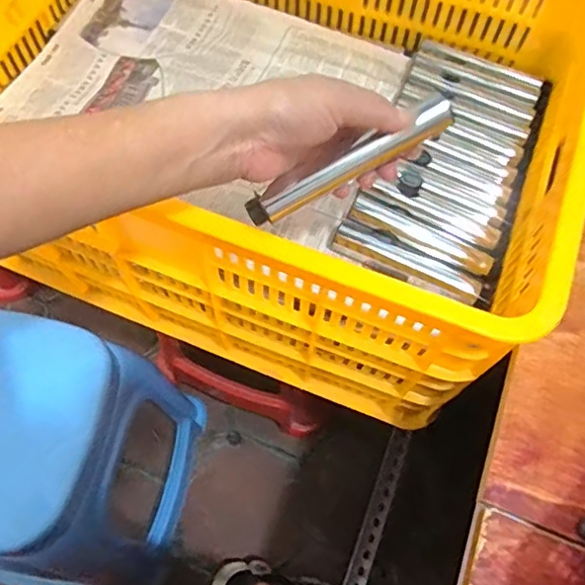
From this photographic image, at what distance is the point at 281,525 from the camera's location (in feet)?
3.44

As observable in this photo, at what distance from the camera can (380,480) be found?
90.2cm

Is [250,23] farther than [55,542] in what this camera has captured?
Yes

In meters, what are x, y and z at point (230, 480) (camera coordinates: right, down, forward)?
(-0.110, 0.334, 0.986)

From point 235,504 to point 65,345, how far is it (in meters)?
0.47

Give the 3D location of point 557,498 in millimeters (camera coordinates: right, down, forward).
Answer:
(182, 142, 382)

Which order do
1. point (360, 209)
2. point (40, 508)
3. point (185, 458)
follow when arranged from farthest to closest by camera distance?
1. point (185, 458)
2. point (40, 508)
3. point (360, 209)

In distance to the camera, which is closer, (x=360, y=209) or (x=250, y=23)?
(x=360, y=209)

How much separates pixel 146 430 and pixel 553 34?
838 mm

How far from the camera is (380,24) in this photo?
25.77 inches

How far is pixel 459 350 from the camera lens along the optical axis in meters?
0.42

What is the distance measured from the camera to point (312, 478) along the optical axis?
3.466 feet

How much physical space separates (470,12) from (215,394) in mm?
719

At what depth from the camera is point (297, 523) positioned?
1.04 metres

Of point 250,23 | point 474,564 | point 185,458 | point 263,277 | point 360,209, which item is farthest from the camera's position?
point 185,458

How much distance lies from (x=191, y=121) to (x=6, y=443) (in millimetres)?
468

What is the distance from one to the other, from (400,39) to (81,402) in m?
0.56

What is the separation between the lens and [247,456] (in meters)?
1.00

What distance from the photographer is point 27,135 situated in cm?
30.1

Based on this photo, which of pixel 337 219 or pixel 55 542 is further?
pixel 55 542

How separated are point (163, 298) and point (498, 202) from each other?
0.35 m

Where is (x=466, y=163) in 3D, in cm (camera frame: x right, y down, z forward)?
(17.4, -12.9, 55.6)

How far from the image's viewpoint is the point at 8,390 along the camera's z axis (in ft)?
2.08
